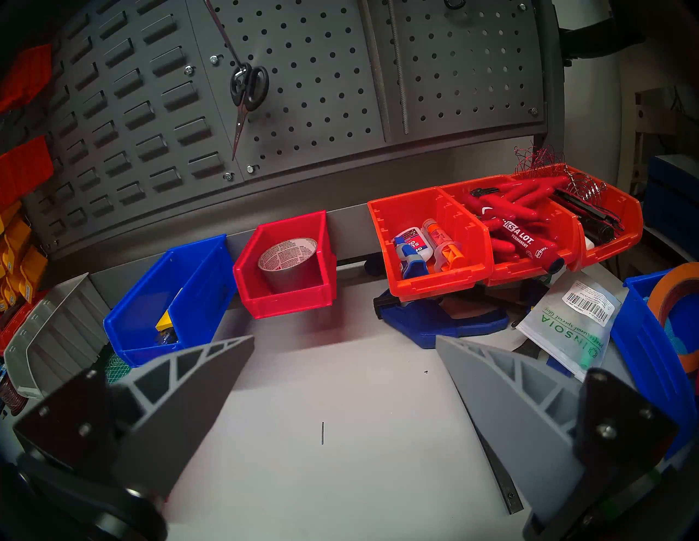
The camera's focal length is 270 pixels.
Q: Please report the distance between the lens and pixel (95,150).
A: 339 millimetres
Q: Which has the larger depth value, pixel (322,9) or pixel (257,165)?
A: Pixel (257,165)
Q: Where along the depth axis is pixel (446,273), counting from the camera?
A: 258 millimetres
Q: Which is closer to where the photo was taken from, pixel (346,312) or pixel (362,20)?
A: Pixel (362,20)
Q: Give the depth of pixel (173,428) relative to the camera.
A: 61 millimetres
